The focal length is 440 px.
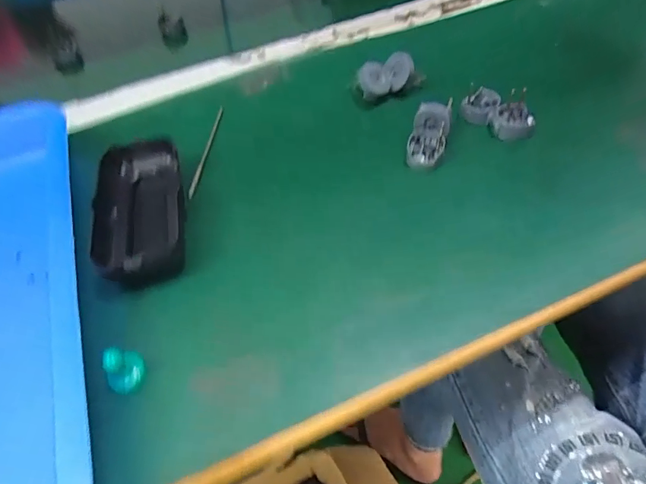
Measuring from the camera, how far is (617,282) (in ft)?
0.79

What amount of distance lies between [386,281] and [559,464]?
0.24 m

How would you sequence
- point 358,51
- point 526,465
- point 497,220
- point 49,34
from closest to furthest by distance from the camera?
point 526,465
point 358,51
point 497,220
point 49,34

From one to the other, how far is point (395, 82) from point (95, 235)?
0.24 meters

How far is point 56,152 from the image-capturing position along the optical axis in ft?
1.01

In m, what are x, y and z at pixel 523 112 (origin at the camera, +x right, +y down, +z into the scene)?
(0.146, -0.094, 0.319)

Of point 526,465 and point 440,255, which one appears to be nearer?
point 526,465

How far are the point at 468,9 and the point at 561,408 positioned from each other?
15.03 inches

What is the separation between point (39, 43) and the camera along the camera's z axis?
856mm

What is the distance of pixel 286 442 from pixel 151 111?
28.0cm

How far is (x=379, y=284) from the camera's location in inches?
20.19

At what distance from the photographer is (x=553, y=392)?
37.8cm

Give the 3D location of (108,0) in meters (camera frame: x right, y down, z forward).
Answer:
(-0.402, -0.455, 0.827)

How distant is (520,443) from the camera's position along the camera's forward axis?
35.3 cm

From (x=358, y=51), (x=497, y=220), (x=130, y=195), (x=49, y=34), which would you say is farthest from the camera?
(x=49, y=34)

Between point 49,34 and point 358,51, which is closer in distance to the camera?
point 358,51

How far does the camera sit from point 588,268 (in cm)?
58.9

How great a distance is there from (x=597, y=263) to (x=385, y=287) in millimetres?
310

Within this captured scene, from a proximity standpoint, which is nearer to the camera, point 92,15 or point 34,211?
point 34,211

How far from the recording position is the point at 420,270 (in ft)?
1.72

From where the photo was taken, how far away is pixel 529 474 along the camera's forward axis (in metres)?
0.34

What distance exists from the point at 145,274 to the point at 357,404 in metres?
0.14

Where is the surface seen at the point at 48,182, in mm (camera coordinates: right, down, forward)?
(-186, -41, 299)
